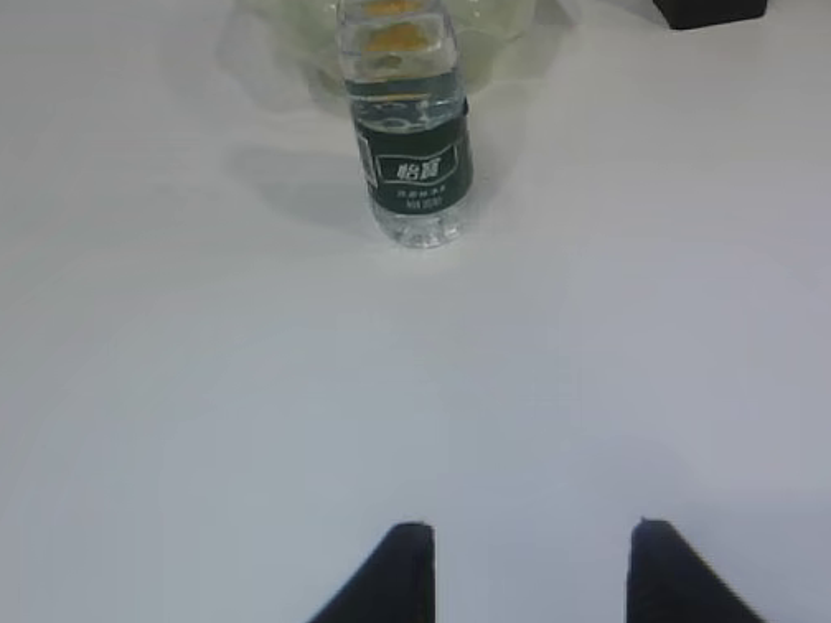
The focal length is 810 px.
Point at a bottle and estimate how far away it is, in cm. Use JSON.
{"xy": [404, 84], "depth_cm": 38.9}
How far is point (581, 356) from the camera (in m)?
0.412
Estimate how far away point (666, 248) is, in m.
0.459
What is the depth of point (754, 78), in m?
0.559
